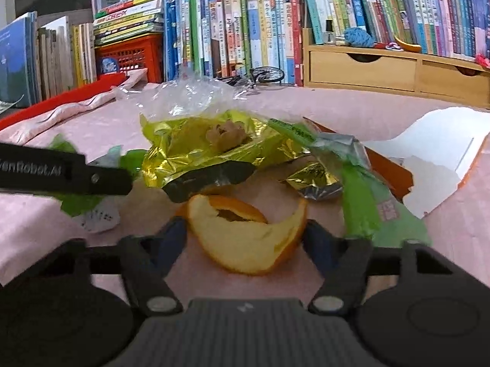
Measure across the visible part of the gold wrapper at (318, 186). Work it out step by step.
Actual size ≈ 3.2 cm
Endpoints: (300, 169), (330, 198)
Size in pixels = √((330 − 300)² + (198 − 169)²) = 42 px
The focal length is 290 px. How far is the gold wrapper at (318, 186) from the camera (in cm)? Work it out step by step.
Depth = focal length × actual size / size in pixels = 290 × 3.2 / 42 = 22.1 cm
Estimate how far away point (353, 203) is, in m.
0.162
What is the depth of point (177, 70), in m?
0.702
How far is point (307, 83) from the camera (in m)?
0.610
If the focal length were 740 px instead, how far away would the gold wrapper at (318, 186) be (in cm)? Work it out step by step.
Depth = focal length × actual size / size in pixels = 740 × 3.2 / 42 = 56.4 cm
